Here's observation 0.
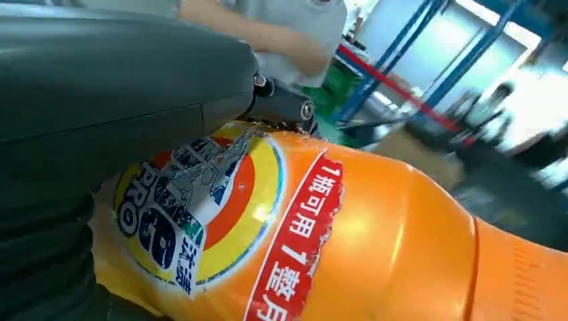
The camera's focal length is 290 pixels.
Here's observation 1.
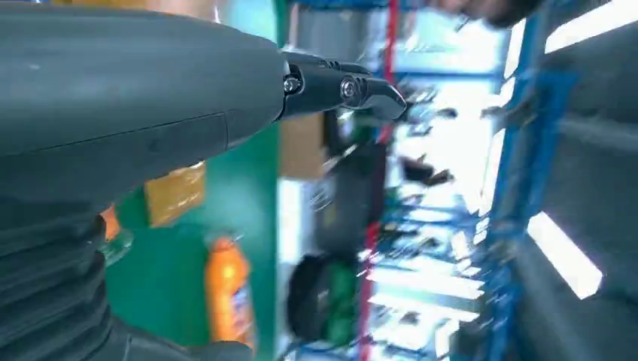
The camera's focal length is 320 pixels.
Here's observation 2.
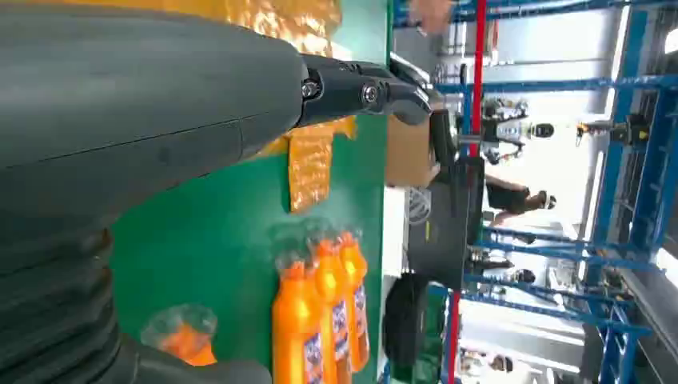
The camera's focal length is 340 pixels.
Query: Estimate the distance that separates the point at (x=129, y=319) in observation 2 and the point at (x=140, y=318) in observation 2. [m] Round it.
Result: Best guess: 0.01 m.
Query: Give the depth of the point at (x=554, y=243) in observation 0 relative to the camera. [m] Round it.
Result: That's 0.74 m.
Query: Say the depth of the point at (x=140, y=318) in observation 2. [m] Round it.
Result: The camera is 0.30 m from the point at (x=140, y=318) in observation 2.
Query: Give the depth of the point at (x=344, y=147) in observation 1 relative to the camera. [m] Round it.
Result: Somewhere near 0.82 m.
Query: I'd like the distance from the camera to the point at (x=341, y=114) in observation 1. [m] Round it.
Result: It's 0.79 m away.
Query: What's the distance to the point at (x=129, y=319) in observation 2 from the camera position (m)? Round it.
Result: I'd say 0.29 m.
